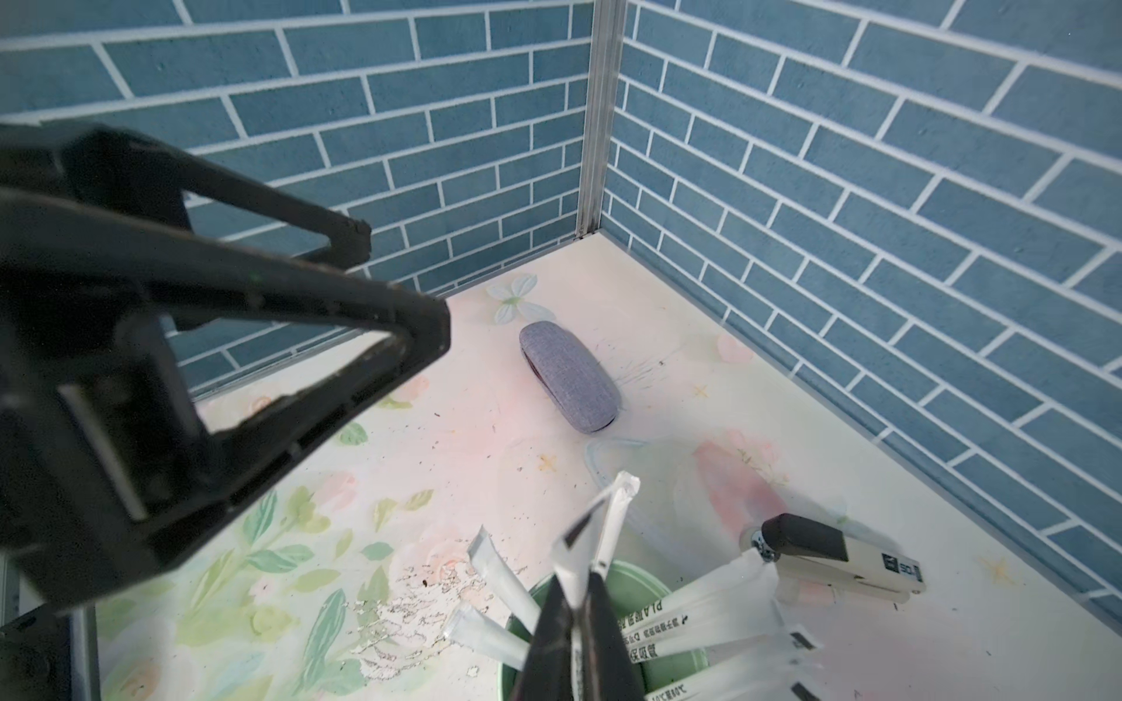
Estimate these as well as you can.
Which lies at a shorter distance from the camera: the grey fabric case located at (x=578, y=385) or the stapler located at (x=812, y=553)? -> the stapler
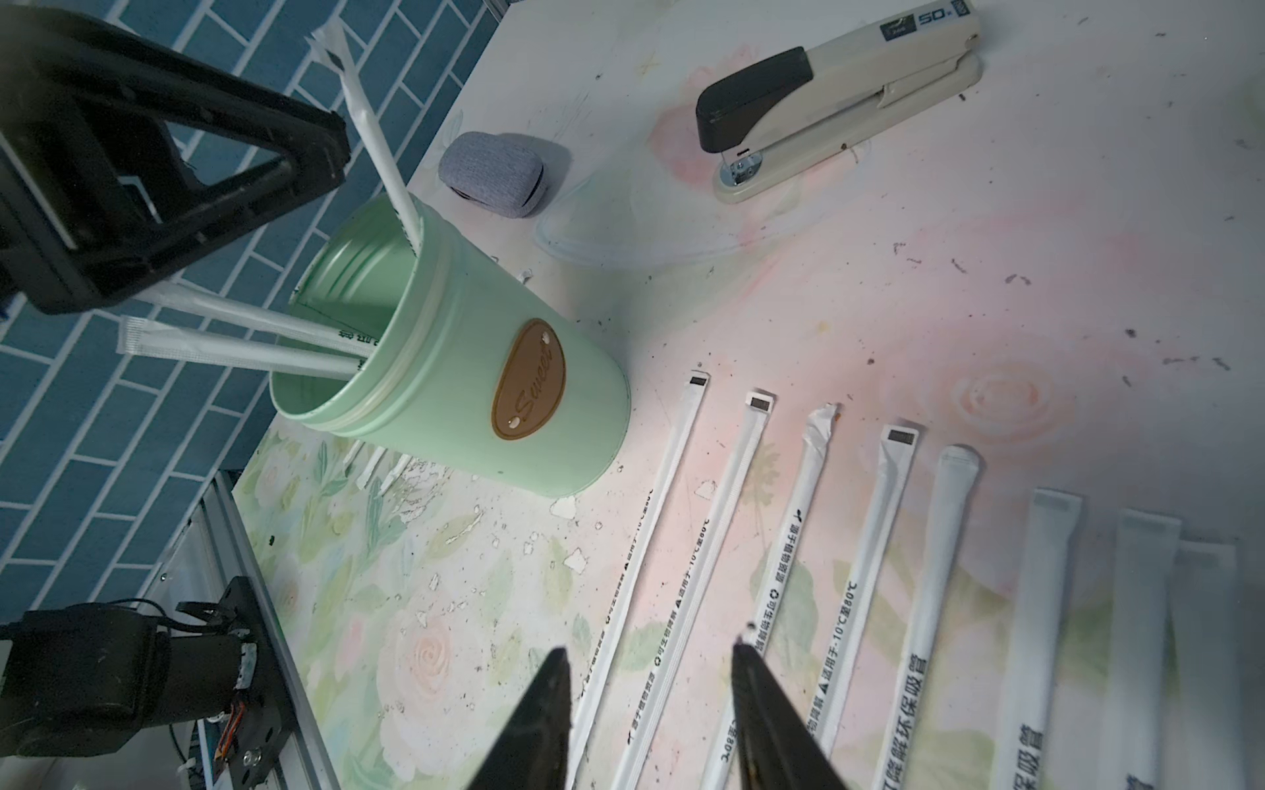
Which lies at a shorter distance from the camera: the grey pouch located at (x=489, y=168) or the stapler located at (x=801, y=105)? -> the stapler
